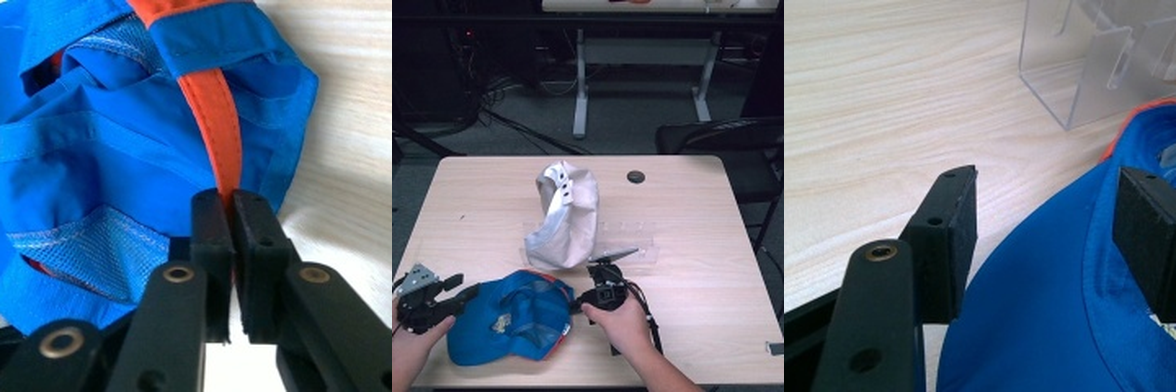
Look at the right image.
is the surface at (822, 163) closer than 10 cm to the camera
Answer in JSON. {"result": false}
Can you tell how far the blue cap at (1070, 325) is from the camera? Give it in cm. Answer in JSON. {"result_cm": 12.7}
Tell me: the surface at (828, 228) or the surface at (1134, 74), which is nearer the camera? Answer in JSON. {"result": "surface at (828, 228)"}
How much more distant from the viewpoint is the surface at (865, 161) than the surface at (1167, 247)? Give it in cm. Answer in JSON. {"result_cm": 13.6}
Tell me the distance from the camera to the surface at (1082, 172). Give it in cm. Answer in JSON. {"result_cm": 21.2}
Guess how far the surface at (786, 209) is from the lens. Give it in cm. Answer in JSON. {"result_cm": 18.8}
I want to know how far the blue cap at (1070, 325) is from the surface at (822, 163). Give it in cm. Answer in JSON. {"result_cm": 15.8}
